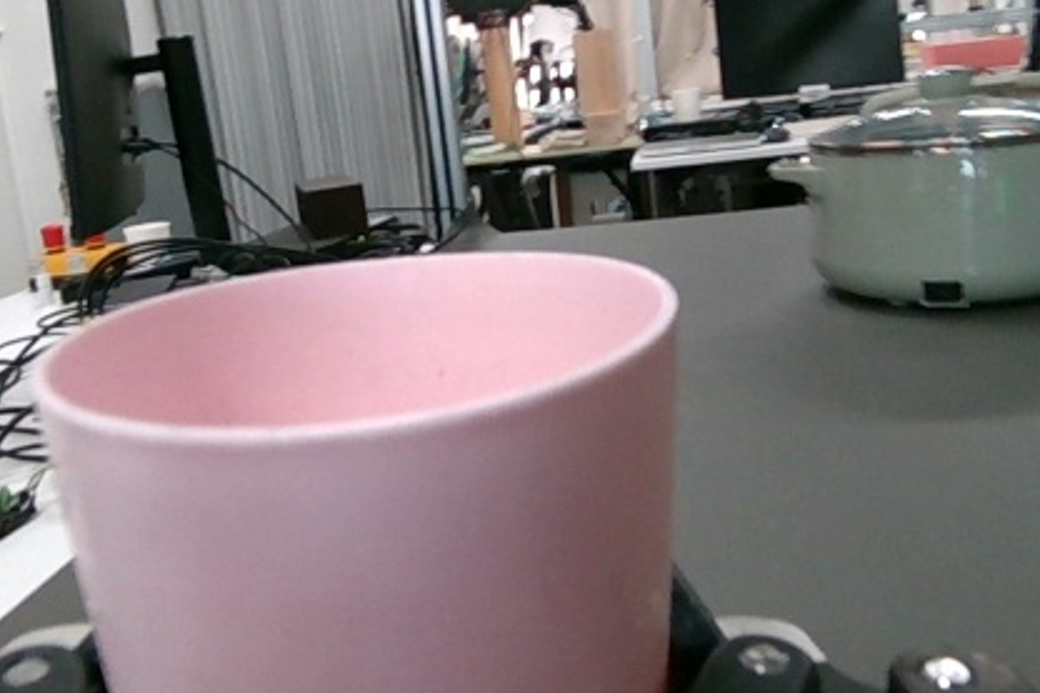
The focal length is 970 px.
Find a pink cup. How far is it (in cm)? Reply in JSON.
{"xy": [366, 489], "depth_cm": 7.8}
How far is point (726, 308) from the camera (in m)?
0.897
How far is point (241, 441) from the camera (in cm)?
7.8
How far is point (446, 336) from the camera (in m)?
0.136
